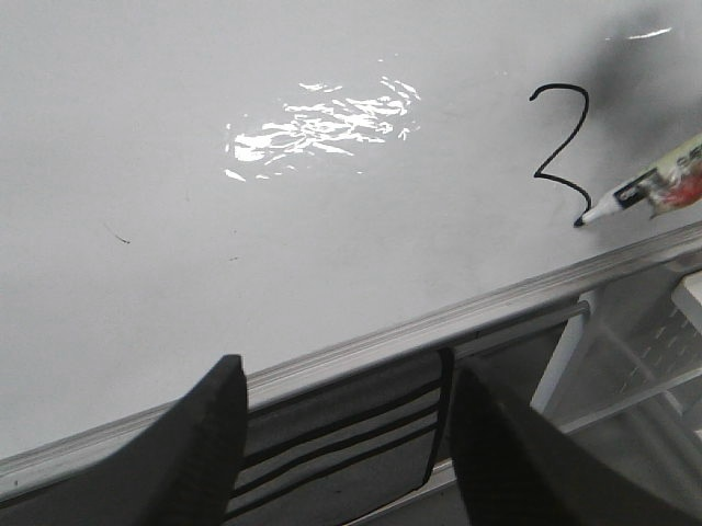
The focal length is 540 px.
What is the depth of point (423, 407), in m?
0.472
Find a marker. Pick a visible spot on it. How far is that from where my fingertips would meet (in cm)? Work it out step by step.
Where the fingertips would meet: pixel (349, 394), depth ≈ 11.6 cm
Marker: pixel (671, 181), depth ≈ 29.9 cm
Forward = object depth - fingertip depth = 29.9 - 11.6 = 18.3 cm
Right of the fingertips ≈ 17.6 cm
Down from the fingertips ≈ -6.6 cm
Total distance = √(forward² + right² + down²) = √(18.3² + 17.6² + (-6.6)²) = 26.2 cm
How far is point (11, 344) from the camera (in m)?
0.268
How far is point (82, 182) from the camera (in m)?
0.265
